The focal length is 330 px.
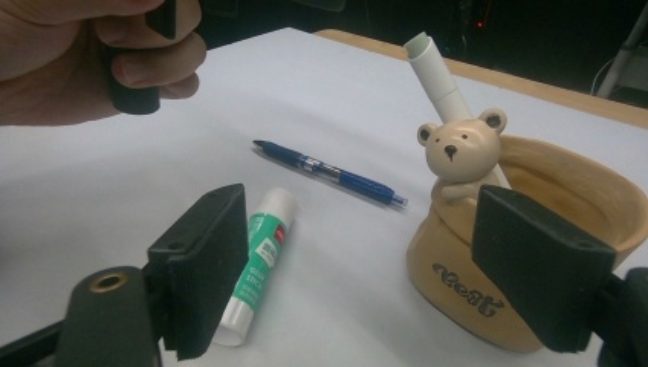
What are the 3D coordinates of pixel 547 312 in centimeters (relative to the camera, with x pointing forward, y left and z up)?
(7.0, -4.7, -2.7)

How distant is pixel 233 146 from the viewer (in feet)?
1.03

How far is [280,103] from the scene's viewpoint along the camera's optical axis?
1.238 ft

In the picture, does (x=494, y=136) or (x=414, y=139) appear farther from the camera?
(x=414, y=139)

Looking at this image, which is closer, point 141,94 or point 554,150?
point 554,150

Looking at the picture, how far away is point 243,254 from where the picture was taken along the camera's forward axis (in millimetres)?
92

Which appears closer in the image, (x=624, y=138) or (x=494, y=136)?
(x=494, y=136)

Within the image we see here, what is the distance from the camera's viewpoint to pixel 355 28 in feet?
4.60

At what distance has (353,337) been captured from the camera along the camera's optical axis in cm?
16.9

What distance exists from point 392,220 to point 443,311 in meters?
0.07

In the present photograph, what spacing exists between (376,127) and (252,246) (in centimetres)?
19.2

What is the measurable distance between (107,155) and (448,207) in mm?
305

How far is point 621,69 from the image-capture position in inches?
50.49

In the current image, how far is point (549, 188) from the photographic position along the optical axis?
165mm

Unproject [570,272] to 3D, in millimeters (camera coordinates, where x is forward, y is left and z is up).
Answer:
(64, -48, -17)

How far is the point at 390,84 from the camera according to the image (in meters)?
0.41

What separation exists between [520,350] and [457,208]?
3.14 inches
